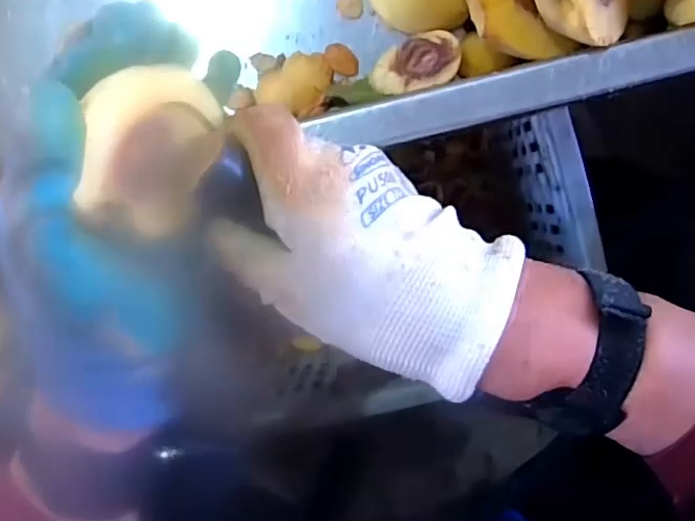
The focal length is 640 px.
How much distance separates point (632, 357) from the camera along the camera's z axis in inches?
8.80

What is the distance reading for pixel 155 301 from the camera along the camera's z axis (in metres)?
0.228

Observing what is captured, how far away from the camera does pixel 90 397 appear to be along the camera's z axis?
22.4 centimetres

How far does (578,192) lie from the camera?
44.7 cm

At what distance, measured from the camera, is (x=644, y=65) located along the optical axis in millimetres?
270

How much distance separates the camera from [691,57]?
0.269m

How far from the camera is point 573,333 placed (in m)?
0.220

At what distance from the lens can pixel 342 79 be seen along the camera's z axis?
12.87 inches

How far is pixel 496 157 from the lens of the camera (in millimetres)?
669
